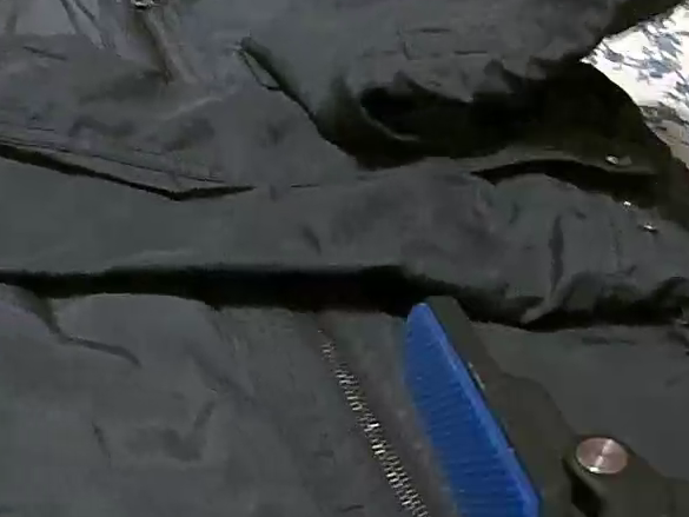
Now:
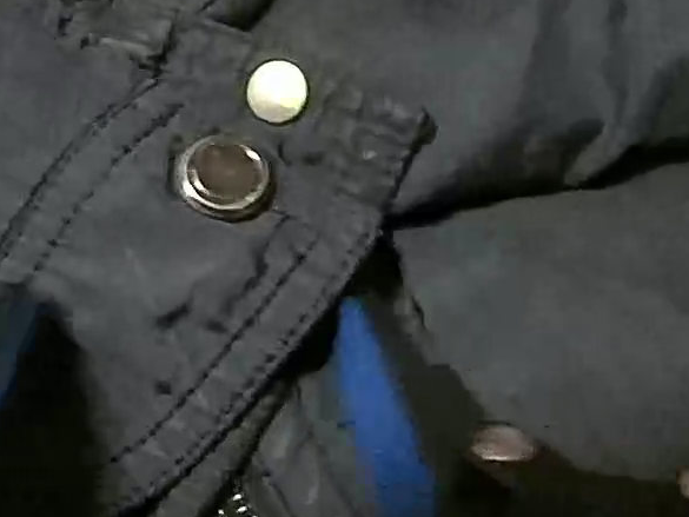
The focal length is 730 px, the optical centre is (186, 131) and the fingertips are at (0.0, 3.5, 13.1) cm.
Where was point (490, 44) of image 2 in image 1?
[494, 253]
